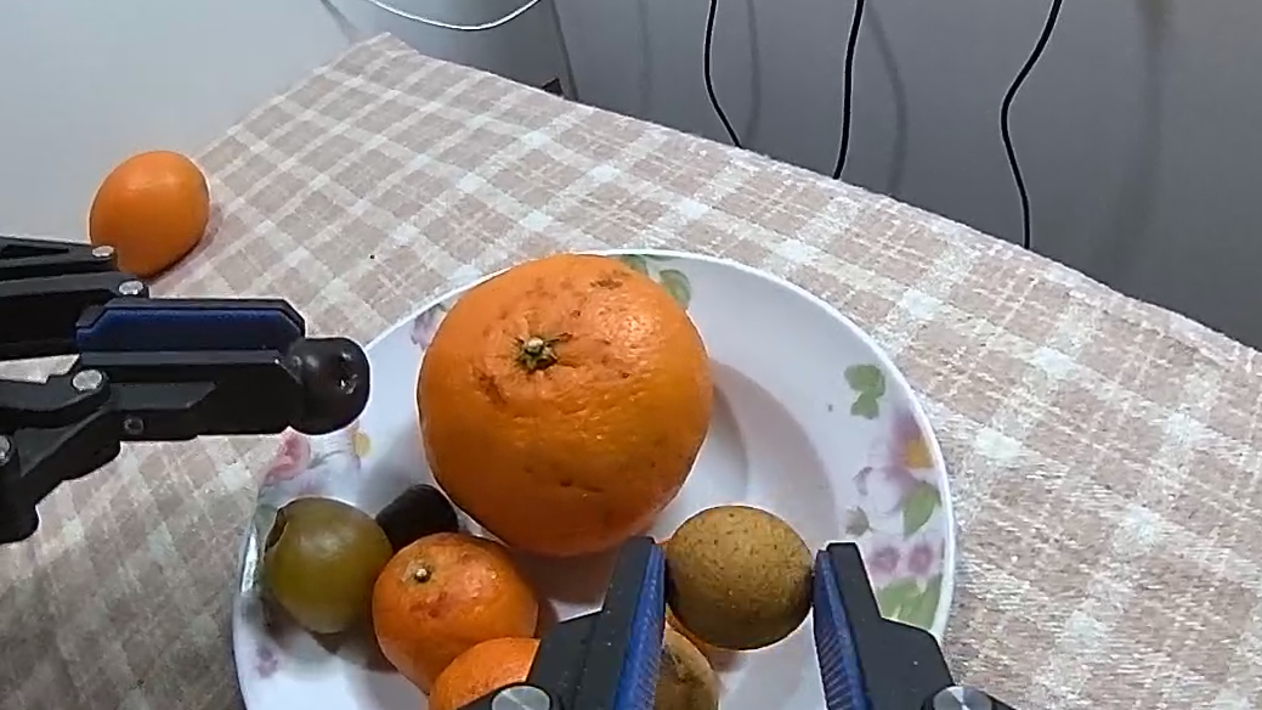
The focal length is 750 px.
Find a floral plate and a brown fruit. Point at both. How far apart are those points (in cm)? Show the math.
Floral plate: pixel (882, 384), depth: about 17.9 cm
Brown fruit: pixel (739, 575), depth: about 11.7 cm
Offset across the image: about 4.6 cm
Depth offset = 17.9 - 11.7 = 6.2 cm
Straight-line distance = sqrt(offset across the image^2 + depth offset^2) = sqrt(4.6^2 + 6.2^2) = 7.7 cm
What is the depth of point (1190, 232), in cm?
36.6
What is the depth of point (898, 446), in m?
0.169
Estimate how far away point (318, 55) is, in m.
0.450
